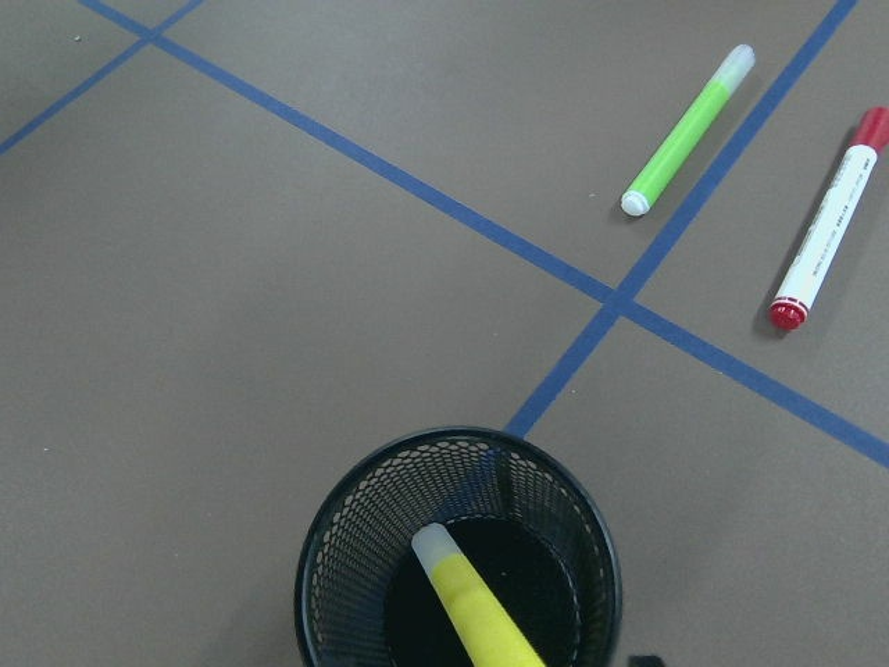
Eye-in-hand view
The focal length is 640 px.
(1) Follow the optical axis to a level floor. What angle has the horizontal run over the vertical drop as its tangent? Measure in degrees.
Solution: around 29 degrees
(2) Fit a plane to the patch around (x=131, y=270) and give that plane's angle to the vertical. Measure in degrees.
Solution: around 90 degrees
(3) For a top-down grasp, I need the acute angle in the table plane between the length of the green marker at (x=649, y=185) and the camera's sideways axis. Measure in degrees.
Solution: around 53 degrees
